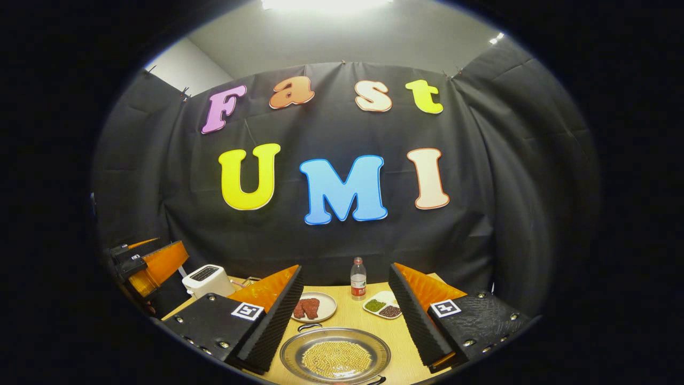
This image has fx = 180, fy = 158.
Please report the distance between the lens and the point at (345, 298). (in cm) 59.2
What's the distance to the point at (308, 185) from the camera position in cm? 67.6
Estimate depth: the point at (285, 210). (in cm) 68.2
